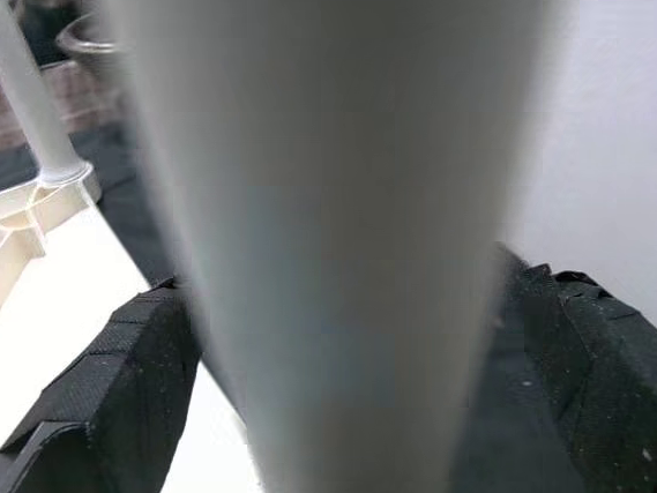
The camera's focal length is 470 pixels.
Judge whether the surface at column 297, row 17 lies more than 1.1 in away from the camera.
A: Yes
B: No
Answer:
A: Yes
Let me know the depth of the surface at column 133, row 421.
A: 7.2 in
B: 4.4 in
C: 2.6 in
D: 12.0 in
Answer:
C: 2.6 in
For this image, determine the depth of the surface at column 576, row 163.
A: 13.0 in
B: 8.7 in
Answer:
A: 13.0 in
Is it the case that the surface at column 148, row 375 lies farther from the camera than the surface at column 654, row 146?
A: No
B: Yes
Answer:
A: No
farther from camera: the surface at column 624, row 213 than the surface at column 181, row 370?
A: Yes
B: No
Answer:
A: Yes
